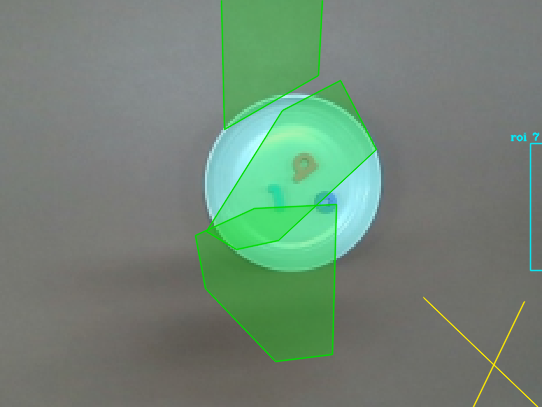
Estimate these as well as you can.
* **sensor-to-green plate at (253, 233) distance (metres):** 0.570
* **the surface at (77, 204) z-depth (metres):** 0.563
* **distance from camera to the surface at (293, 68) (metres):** 0.564
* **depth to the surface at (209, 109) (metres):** 0.562
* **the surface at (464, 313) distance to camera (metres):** 0.611
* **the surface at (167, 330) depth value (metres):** 0.587
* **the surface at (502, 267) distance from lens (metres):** 0.608
